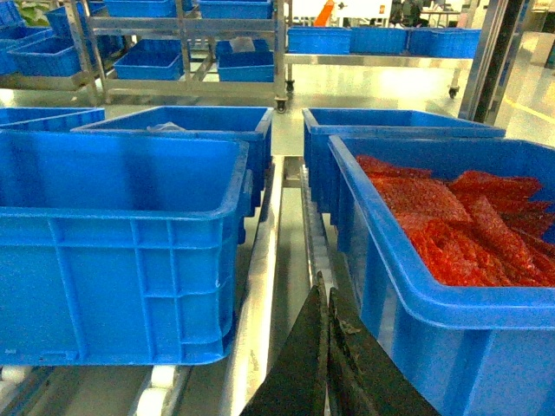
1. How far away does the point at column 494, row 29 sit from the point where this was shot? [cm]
I'd say 75.3 centimeters.
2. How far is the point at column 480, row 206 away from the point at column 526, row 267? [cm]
About 13.2 centimeters apart.
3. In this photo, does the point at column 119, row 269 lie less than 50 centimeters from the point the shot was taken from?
yes
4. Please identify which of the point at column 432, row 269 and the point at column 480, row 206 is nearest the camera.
The point at column 432, row 269 is nearer.
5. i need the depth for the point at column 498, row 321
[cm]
Estimated at 17.0 centimeters.
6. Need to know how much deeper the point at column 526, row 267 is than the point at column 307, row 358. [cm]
Something like 30.3 centimeters.
